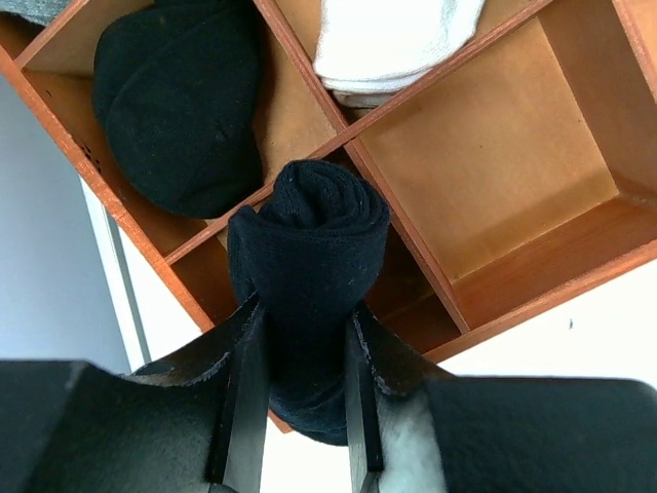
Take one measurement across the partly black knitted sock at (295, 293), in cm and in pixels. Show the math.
Actual size ≈ 8.6 cm
Edges: (272, 408), (322, 161)
Apparent size = √((322 - 272)² + (408 - 161)²) = 252 px
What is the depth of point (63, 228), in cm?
21.4
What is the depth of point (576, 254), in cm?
14.7
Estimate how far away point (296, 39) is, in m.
0.147
